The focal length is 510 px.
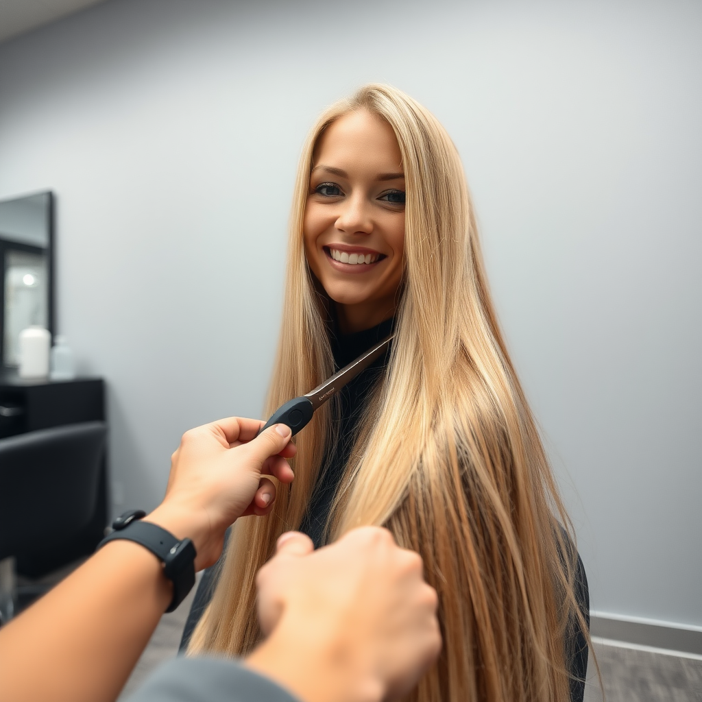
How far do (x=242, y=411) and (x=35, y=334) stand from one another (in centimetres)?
115

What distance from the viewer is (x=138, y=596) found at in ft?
1.53

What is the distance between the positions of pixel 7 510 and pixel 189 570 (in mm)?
1489

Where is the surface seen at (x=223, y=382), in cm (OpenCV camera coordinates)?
(-59, 15, 238)

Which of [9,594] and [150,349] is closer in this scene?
[9,594]

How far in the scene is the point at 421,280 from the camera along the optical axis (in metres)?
0.79

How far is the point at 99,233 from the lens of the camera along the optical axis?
2.64 metres

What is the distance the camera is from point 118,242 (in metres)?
2.59

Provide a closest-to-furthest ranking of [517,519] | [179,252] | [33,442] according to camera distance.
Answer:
1. [517,519]
2. [33,442]
3. [179,252]

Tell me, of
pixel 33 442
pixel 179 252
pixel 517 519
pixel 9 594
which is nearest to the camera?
pixel 517 519

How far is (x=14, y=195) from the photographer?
9.49 feet

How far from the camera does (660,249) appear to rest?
1685 mm

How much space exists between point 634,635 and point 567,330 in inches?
43.2

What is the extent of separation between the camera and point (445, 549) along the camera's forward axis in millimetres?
557

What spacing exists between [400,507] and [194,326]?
2.03m

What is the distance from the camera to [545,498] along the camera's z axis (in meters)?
0.74

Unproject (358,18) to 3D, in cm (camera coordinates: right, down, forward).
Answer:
(3, -131, 201)

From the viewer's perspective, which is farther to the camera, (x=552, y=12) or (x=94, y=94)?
(x=94, y=94)

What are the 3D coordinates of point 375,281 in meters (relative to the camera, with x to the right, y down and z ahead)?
(0.04, -0.12, 0.91)

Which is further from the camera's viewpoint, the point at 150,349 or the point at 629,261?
the point at 150,349

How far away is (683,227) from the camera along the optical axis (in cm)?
166

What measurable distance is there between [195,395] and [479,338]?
1947 mm

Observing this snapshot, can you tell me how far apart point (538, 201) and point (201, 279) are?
1502 mm
